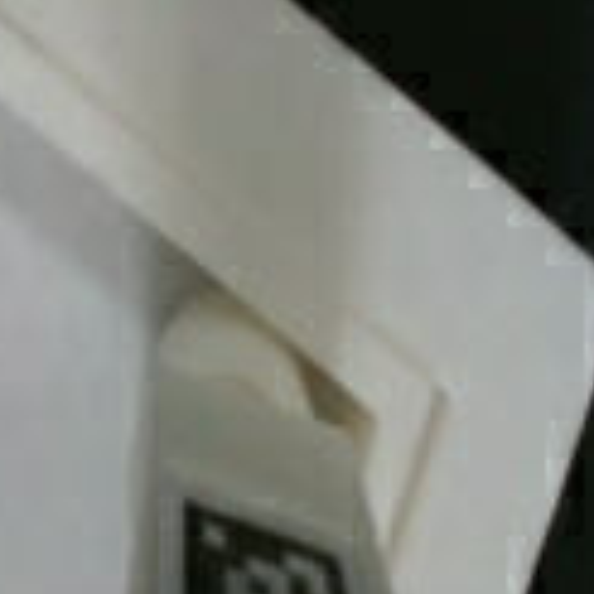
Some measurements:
Say the depth of point (461, 495). Answer in cm. Round it. Tell me briefly. -> Looks like 13 centimeters.
Is point (388, 427) less than 9.2 centimeters away from where the picture was taken? -> No.
Distance from point (330, 504) to point (243, 7)? Answer in cm. Round it. Tell me briefly. -> About 5 centimeters.
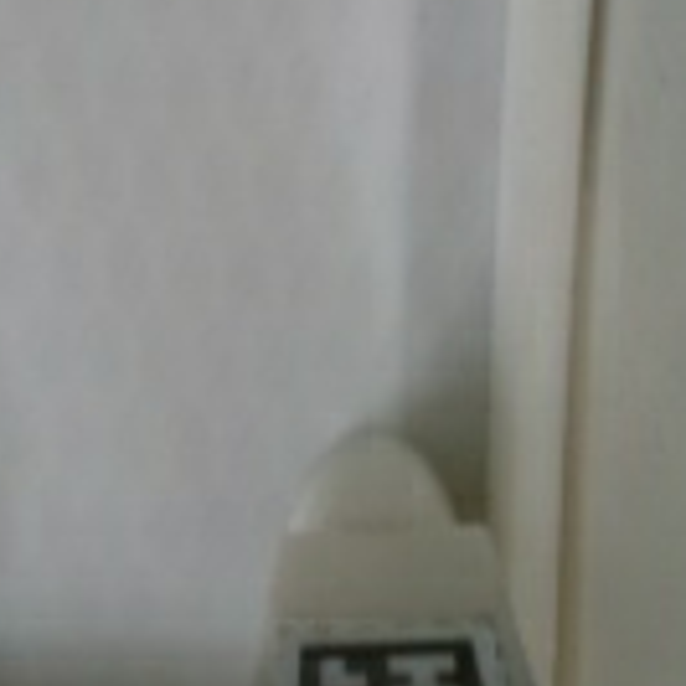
Say the depth of point (193, 38). Answer in cm. Round it. Tell me briefly. -> Looks like 14 centimeters.
Is point (611, 667) less than 7 centimeters away from where the picture was taken? -> No.
Distance from point (64, 69) to point (487, 286)? Answer in cm. Round it. Tell me briefly. -> About 7 centimeters.
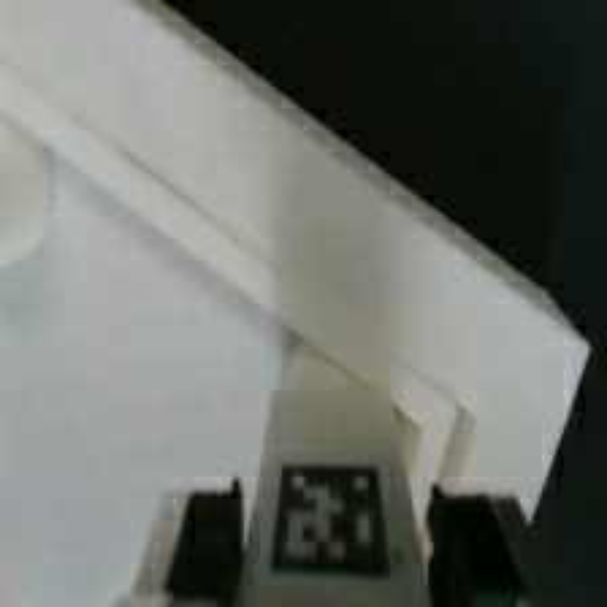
Say the depth of point (12, 88). Answer in cm. Round it. Tell me briefly. -> Looks like 11 centimeters.
Is point (77, 174) less than 23 centimeters away from where the picture was taken? -> Yes.
Distance from point (12, 88) to point (77, 174)? Answer in cm. Round it. Tell me briefly. -> About 3 centimeters.
